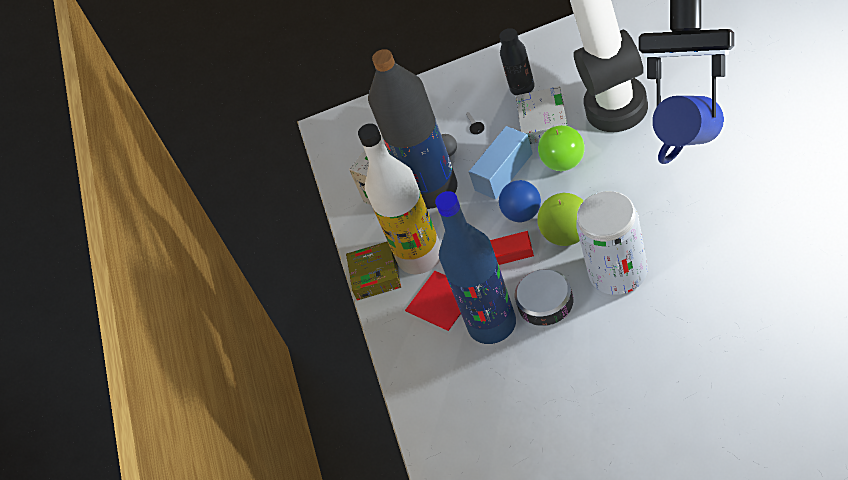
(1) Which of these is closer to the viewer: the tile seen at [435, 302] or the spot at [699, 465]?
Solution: the spot at [699, 465]
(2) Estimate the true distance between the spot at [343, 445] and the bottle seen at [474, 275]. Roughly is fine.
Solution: 0.9 m
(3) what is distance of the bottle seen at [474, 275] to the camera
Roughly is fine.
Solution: 1.8 m
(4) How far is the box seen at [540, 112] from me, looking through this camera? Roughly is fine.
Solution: 2.1 m
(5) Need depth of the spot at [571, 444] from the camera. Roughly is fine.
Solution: 1.8 m
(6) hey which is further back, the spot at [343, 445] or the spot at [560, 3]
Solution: the spot at [560, 3]
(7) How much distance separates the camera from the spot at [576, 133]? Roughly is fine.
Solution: 2.1 m
